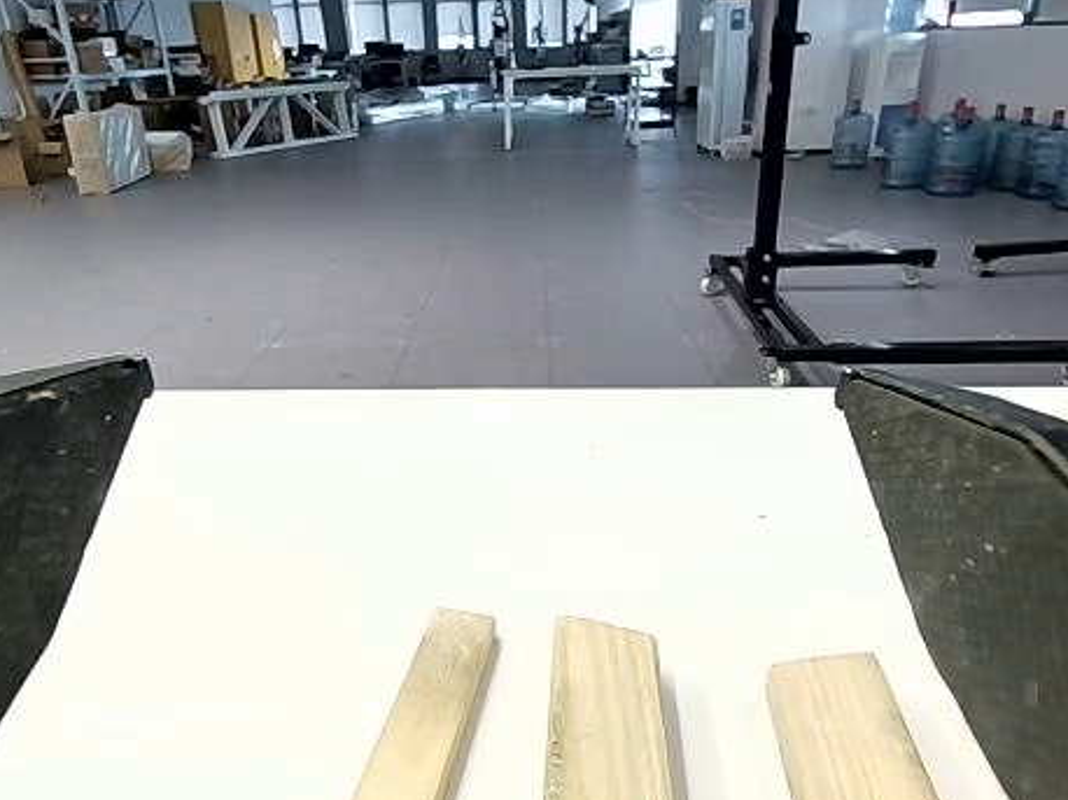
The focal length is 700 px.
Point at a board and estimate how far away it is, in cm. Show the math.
Location: (409, 780)
Edge pixels: (391, 714), (468, 746)
Span in the image = √((468 - 391)² + (746 - 714)²) = 83 px
Real span ≈ 2.8 cm
Distance from the camera = focal length · real span / span in the image = 700 · 2.8 / 83 = 23.6 cm
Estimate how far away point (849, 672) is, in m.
0.235
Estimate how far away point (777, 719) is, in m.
0.227
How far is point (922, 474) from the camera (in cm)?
7.8
